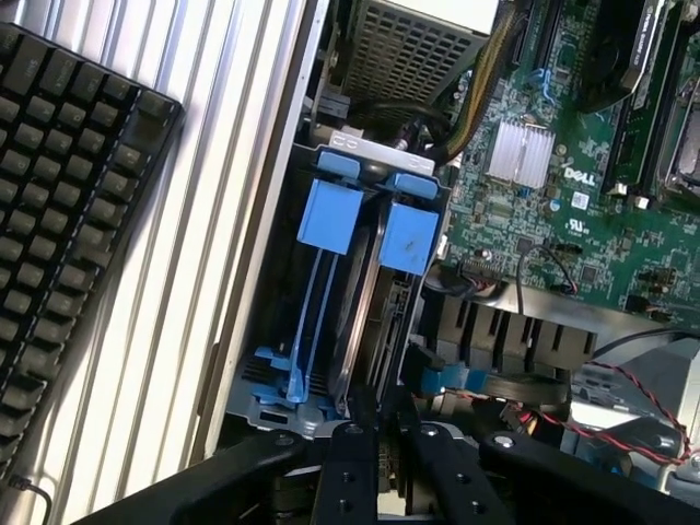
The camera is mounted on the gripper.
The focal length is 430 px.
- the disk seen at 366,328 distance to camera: 7.3 inches
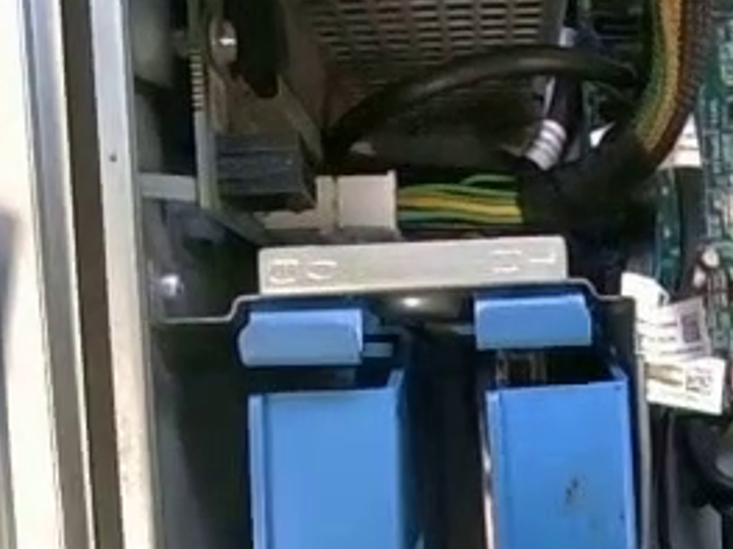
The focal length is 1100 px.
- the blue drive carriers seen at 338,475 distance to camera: 6.3 inches
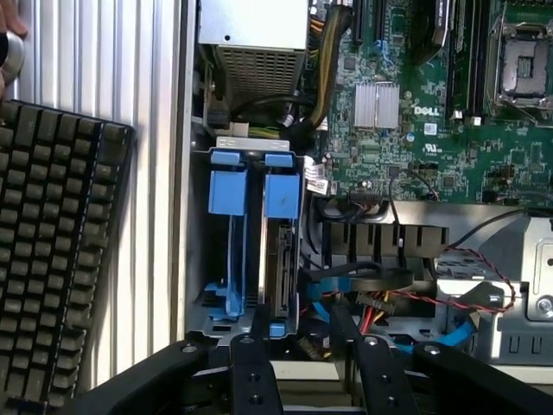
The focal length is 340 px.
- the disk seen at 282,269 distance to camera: 8.6 inches
